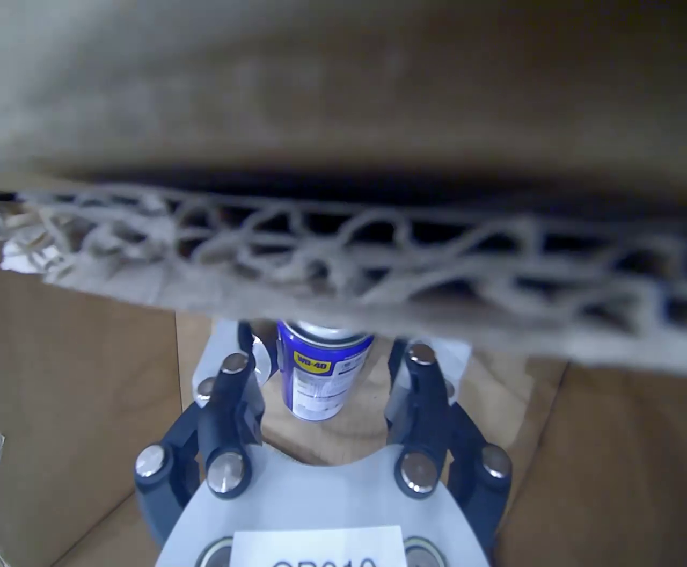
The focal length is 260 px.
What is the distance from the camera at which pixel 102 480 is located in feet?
0.596

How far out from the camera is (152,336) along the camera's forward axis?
0.206 metres

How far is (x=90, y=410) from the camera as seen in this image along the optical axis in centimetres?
17.2

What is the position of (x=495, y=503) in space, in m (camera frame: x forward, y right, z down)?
(0.067, 0.042, 0.059)

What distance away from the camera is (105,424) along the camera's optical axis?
18.2 centimetres

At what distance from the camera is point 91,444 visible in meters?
0.174

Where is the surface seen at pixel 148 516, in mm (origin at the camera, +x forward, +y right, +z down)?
(63, -48, 59)

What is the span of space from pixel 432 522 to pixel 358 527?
18 millimetres

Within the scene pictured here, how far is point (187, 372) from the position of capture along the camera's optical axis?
232 millimetres

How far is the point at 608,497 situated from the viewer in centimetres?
11.3

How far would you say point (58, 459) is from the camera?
0.154 m

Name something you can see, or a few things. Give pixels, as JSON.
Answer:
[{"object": "blue spray can", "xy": [323, 381]}]
